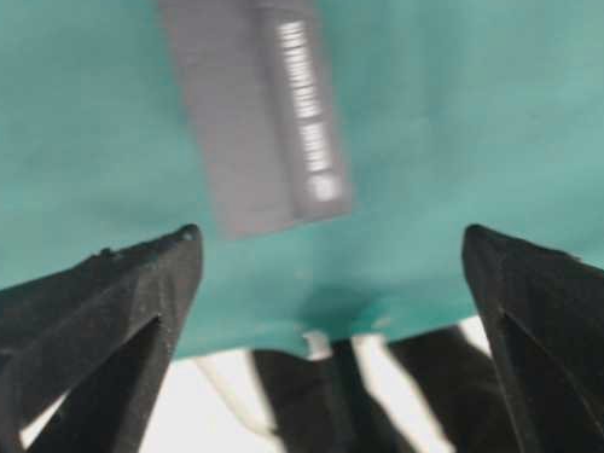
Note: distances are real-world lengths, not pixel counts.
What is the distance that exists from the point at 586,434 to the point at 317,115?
179mm

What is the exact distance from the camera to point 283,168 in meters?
0.29

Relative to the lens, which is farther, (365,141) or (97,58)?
(365,141)

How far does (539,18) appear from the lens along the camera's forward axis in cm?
36.3

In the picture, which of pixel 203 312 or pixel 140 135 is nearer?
pixel 140 135

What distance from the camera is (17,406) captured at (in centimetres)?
9.3

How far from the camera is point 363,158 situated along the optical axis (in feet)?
1.27

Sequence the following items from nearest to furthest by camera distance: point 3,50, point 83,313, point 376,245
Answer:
point 83,313 → point 3,50 → point 376,245

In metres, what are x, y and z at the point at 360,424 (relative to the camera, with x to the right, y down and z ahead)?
(0.028, 0.096, 0.375)

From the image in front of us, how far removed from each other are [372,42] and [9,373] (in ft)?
0.96

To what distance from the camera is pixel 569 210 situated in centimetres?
42.0

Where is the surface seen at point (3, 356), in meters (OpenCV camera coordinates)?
(-0.036, 0.016, 0.095)

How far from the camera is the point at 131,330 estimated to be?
0.13 metres

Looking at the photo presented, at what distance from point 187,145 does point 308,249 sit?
0.284ft

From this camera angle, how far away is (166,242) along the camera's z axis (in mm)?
151

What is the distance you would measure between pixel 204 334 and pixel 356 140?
5.43 inches

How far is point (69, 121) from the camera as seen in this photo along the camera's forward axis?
35.9 cm

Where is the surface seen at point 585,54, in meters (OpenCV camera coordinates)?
(0.140, -0.085, 0.375)

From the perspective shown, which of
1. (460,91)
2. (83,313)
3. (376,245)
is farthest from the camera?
(376,245)

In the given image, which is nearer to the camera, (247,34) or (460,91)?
(247,34)

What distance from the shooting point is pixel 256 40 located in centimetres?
26.6

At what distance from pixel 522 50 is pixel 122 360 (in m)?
0.29

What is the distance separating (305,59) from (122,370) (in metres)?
0.16
